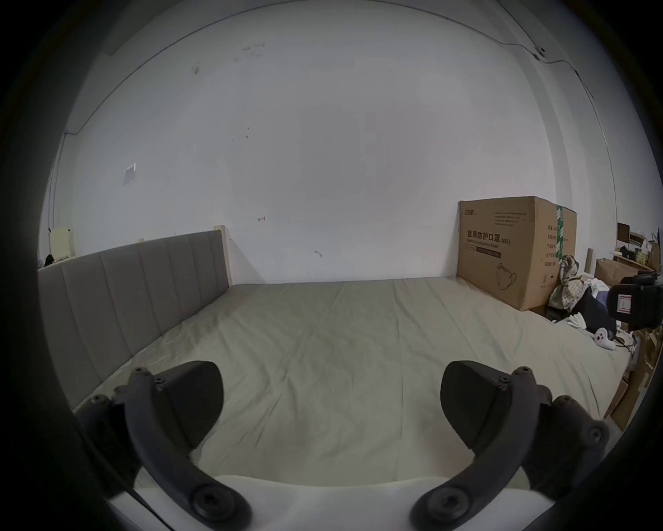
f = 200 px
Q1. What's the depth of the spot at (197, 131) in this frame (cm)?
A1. 94.6 cm

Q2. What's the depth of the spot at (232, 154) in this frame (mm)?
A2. 1005 mm

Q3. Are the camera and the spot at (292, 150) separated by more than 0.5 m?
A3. Yep

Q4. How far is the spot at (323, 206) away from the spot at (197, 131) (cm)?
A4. 109.4 cm

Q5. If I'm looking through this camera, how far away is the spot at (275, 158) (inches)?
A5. 40.2 in

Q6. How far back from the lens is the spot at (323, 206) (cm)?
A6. 109.0 cm

